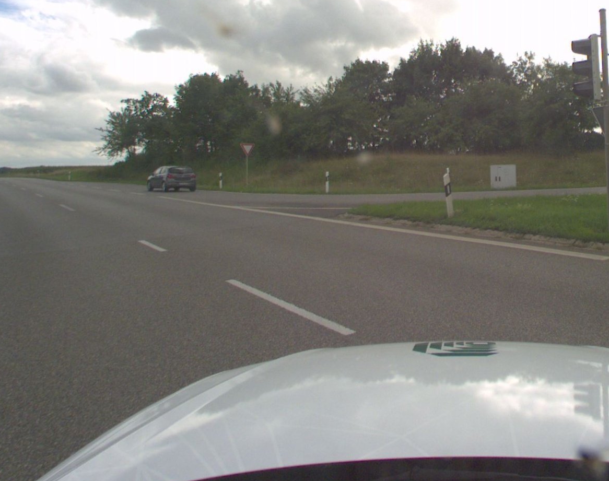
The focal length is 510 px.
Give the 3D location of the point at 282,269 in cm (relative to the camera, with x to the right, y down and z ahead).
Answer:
(-24, 38, 755)

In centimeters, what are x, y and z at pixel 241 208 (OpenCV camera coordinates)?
(-191, -109, 1797)

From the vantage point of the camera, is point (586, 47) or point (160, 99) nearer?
point (586, 47)

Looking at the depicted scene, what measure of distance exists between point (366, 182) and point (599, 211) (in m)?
21.3

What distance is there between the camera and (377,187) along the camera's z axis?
1091 inches

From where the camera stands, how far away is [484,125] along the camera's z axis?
33723mm

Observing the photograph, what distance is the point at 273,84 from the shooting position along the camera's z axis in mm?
58668

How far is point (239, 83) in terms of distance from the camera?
5762 cm

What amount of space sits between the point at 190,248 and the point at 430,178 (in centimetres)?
1995

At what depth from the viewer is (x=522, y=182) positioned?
23801 millimetres

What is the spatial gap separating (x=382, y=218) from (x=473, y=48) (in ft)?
153

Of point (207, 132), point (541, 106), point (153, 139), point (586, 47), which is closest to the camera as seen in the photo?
point (586, 47)

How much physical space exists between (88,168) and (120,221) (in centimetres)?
6370

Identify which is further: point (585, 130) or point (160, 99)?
point (160, 99)

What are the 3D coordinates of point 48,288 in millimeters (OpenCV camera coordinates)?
(-3056, 501, 7737)

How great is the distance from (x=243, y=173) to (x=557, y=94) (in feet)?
84.8

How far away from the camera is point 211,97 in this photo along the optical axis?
174 ft

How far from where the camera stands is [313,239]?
10043mm

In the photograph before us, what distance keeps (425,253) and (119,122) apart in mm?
67327

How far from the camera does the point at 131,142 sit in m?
65.9

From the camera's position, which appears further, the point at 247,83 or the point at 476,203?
the point at 247,83

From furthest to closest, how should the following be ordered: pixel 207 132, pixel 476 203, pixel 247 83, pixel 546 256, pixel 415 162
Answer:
pixel 247 83
pixel 207 132
pixel 415 162
pixel 476 203
pixel 546 256

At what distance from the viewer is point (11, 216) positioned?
1980 centimetres
